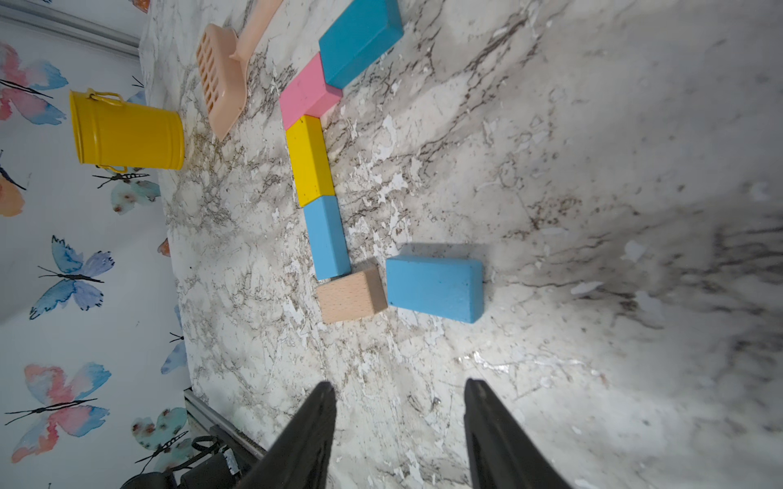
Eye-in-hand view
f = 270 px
Q: how far ahead along the gripper direction is the light blue block near (325, 236)
1: 126mm
2: 78mm
A: 1: 126mm
Q: how far sideways is the light blue block near (325, 236) from the tool tip
1: right by 53mm
2: left by 53mm
A: 2: left by 53mm
